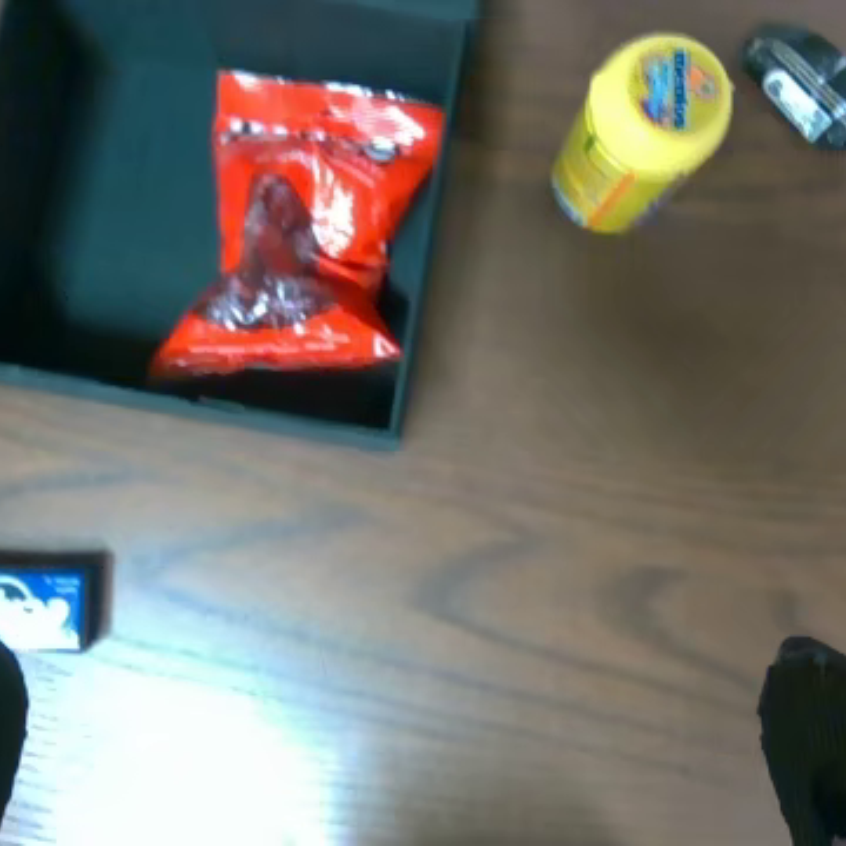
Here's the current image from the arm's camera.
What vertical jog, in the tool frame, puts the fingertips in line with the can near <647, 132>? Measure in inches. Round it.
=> up by 2 in
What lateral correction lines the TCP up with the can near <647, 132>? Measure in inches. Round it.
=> right by 4 in
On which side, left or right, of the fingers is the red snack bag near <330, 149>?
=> left
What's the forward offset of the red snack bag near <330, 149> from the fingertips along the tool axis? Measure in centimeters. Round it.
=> around 30 cm
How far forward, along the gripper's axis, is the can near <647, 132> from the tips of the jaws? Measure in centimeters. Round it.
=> around 25 cm
